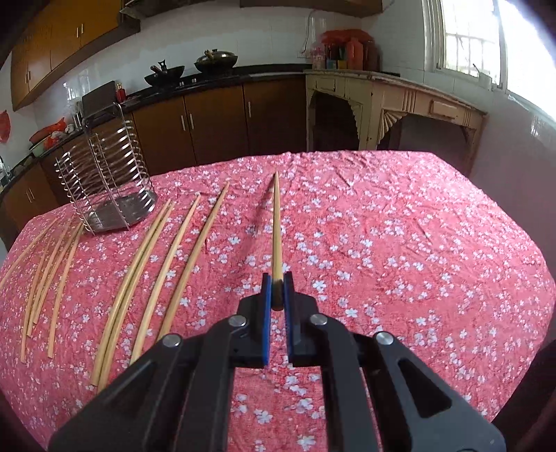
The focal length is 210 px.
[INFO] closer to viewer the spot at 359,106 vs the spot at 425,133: the spot at 359,106
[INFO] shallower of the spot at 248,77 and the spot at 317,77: the spot at 317,77
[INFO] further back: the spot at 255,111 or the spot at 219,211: the spot at 255,111
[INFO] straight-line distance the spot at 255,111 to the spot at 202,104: 345 millimeters
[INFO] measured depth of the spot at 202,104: 1124 millimeters
